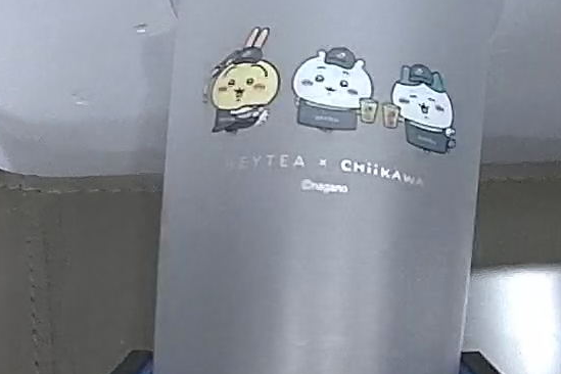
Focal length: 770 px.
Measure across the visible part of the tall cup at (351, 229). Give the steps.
Actual span ~ 5.3 cm
Endpoints: (162, 222), (471, 235)
Apparent span = sqrt((471 - 162)**2 + (235 - 222)**2) = 309 px
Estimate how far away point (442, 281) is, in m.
0.126
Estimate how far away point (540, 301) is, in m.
0.217
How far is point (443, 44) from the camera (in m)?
0.132
